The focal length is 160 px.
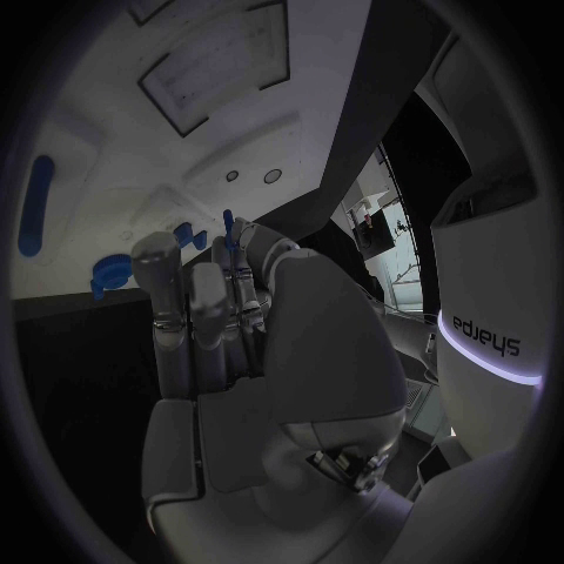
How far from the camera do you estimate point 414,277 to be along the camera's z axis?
2930mm

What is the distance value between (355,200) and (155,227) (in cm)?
160.6

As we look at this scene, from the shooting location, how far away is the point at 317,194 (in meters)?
0.295

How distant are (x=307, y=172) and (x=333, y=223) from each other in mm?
1337

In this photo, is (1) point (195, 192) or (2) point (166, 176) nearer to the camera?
(2) point (166, 176)

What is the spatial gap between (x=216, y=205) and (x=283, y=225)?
0.774 feet

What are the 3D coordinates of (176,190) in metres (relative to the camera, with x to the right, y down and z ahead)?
(-0.093, -0.066, 0.118)

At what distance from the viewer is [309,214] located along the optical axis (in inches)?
15.70

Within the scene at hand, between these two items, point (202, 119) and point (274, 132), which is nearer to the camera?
point (202, 119)

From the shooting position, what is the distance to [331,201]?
37.2cm

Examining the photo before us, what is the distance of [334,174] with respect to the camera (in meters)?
0.239

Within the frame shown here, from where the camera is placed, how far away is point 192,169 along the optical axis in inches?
4.28

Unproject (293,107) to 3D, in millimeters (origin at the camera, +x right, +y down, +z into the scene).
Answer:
(12, -110, 97)

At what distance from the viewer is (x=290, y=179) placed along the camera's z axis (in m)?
0.195

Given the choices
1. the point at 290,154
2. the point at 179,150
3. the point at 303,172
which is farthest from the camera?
the point at 303,172

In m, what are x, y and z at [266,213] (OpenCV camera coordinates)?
(-0.022, -0.097, 0.271)

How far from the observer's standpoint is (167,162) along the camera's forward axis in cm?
8.9

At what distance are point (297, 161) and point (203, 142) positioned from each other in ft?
0.359

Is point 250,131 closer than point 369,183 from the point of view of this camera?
Yes

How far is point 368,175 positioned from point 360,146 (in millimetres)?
1584

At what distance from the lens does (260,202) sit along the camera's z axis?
21.9 cm

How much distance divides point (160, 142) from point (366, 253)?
6.208ft

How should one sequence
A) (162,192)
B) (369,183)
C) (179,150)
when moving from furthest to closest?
(369,183), (162,192), (179,150)
